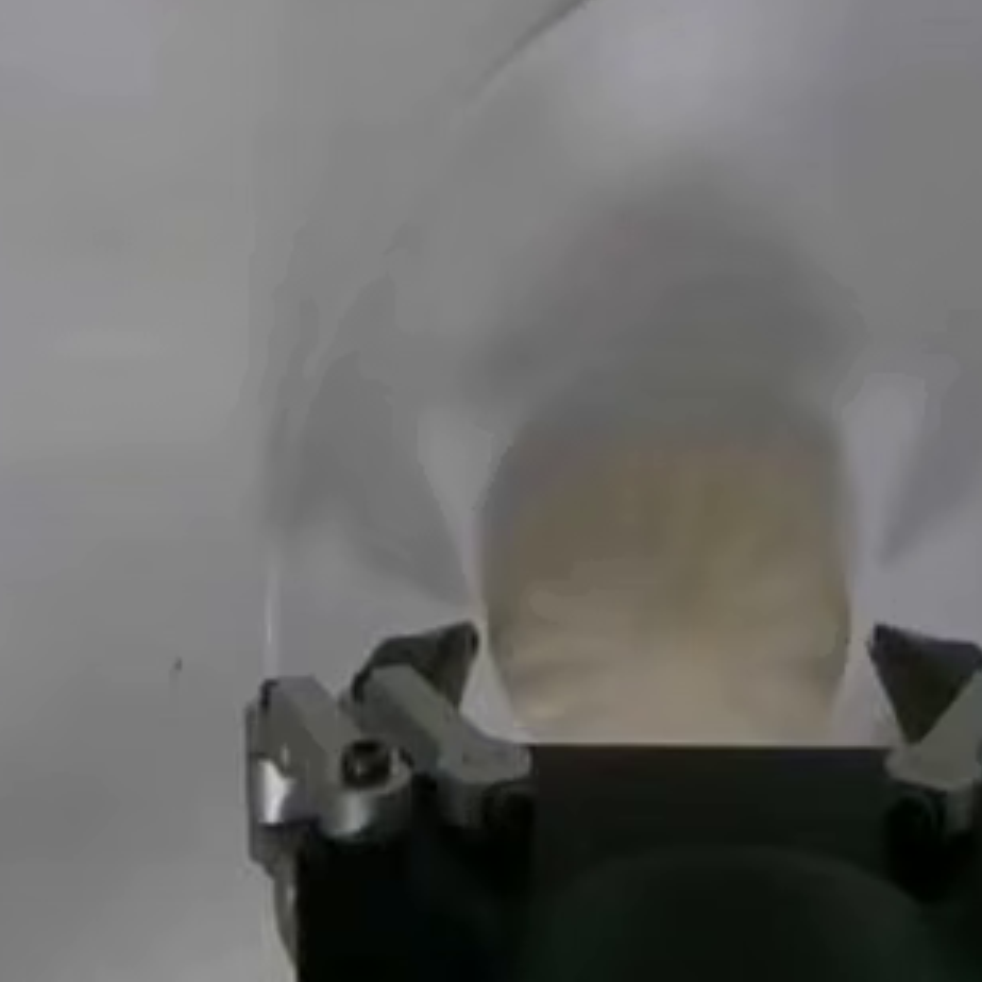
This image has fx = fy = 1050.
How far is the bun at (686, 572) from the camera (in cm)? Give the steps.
Physical size ≈ 9.0 cm
Edges: (483, 572), (846, 572)
Size in pixels = 846 − 483 = 363 px
Depth = focal length × physical size ÷ size in pixels = 1050 × 9.0 ÷ 363 = 26.0 cm
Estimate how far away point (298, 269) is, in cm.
24.4
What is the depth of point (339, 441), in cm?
23.3
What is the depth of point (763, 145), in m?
0.233
